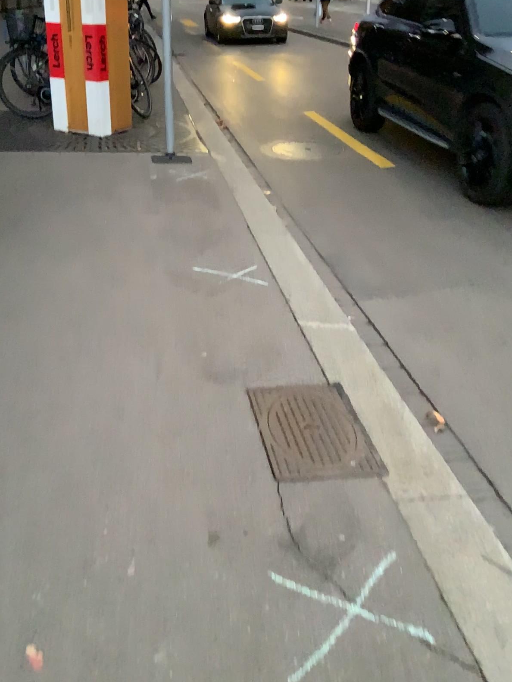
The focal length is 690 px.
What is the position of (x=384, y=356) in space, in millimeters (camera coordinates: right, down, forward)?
(565, 70, 3029)

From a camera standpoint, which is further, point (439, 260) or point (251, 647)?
point (439, 260)

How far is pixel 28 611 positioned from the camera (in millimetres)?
1643

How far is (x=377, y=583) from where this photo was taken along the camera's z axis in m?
1.77

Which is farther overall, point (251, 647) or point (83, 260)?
point (83, 260)

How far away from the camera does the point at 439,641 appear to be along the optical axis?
1632 mm

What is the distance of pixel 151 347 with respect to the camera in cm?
281

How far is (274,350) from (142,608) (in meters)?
1.36

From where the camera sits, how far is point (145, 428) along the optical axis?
91.6 inches

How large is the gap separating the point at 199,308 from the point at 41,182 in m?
2.37

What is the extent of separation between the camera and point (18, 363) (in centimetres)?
265

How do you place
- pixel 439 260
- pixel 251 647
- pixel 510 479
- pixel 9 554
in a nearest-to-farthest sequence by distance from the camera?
pixel 251 647
pixel 9 554
pixel 510 479
pixel 439 260

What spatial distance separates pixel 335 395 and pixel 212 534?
0.86m

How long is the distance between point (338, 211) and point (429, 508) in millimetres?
3101

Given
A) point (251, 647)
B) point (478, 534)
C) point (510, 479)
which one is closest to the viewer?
point (251, 647)

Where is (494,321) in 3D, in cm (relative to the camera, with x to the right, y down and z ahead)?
(117, -10, 338)

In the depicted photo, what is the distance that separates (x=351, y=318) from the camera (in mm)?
3359

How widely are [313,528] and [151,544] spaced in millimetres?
445

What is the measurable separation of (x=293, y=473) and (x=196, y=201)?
2.92 m

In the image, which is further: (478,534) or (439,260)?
(439,260)

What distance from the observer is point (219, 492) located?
2050 mm

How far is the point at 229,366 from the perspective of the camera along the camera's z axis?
2.71 meters

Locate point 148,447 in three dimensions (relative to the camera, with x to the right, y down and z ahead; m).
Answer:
(-0.35, 0.34, 2.23)
